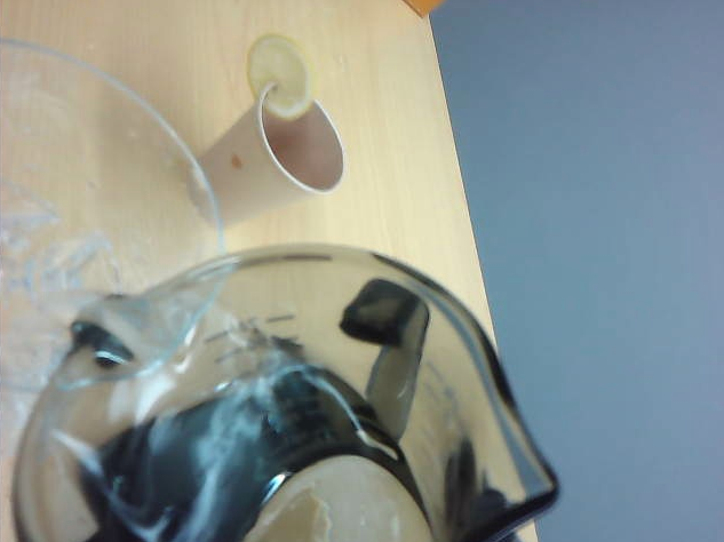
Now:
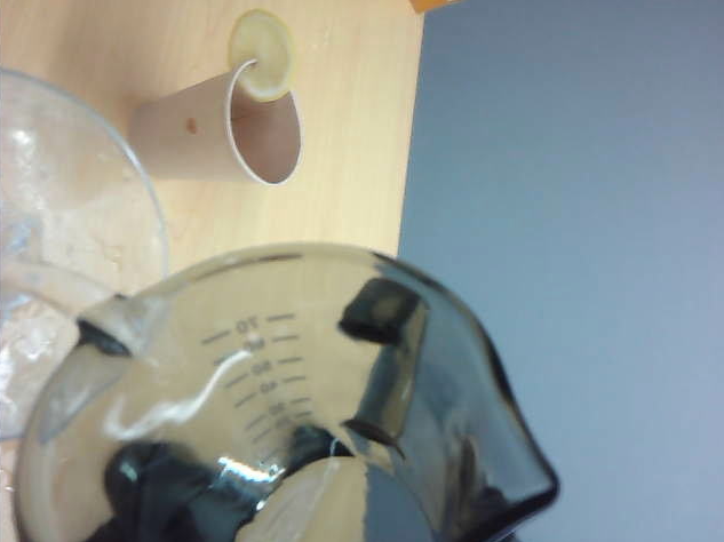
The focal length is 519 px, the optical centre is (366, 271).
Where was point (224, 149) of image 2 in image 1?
[271, 171]
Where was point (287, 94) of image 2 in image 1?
[313, 103]
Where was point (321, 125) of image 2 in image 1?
[361, 143]
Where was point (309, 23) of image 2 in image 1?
[321, 54]
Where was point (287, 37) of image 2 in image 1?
[297, 49]
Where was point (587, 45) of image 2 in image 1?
out of view
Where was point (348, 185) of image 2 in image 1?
[405, 193]
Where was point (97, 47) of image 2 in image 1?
[139, 125]
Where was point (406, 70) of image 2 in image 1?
[428, 71]
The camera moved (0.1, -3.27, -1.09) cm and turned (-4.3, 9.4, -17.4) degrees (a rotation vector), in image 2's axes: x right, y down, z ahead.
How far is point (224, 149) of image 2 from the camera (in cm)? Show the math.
In image 1: (271, 171)
Lens distortion: small
Corrected for the turn = (271, 171) rotated by (4.3, -9.4, 17.4) degrees = (221, 87)
Shift in y = 87 - 149 = -62 px
Pixels from centre = 87 - 271 = -184 px
Depth = (focal length * move down - pixels from centre * move ahead) / shift = (519 * (-3.27) - (-184) * (-1.09)) / (-62) = (-1697.13 - 200.56) / (-62) = -1897.69 / (-62) = 30.6 cm
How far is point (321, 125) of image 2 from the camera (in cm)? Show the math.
In image 1: (361, 143)
Lens distortion: small
Corrected for the turn = (361, 143) rotated by (4.3, -9.4, 17.4) degrees = (321, 91)
Shift in y = 91 - 125 = -34 px
Pixels from centre = 91 - 271 = -180 px
Depth = (focal length * move down - pixels from centre * move ahead) / shift = (519 * (-3.27) - (-180) * (-1.09)) / (-34) = (-1697.13 - 196.2) / (-34) = -1893.33 / (-34) = 55.7 cm
